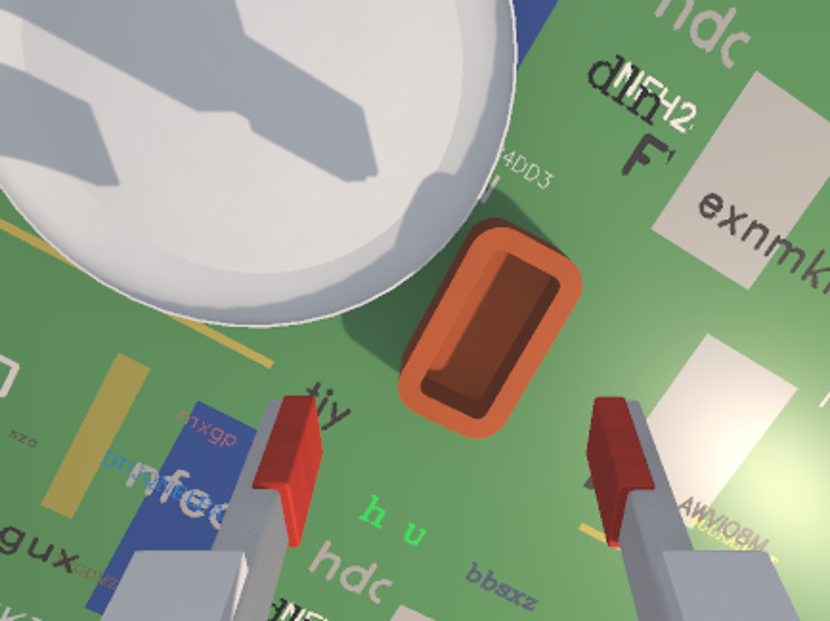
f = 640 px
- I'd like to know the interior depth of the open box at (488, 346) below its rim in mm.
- Around 18 mm.
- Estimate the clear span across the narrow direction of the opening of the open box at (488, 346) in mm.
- Around 28 mm.
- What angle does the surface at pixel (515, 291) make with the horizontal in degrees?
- Around 0 deg.
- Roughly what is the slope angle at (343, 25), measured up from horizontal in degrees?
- Around 0 deg.
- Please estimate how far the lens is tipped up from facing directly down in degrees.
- Around 16 deg.
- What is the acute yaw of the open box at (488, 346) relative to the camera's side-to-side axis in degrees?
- Around 63 deg.
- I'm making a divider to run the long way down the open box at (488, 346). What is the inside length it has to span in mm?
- Around 61 mm.
